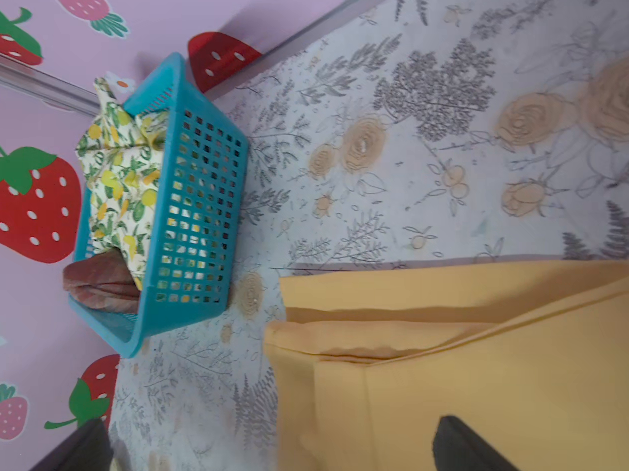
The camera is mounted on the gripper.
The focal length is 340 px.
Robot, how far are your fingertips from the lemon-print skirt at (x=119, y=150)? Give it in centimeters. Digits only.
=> 42.9
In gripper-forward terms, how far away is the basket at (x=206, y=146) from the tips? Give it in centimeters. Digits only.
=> 27.8
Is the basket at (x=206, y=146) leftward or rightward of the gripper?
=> left
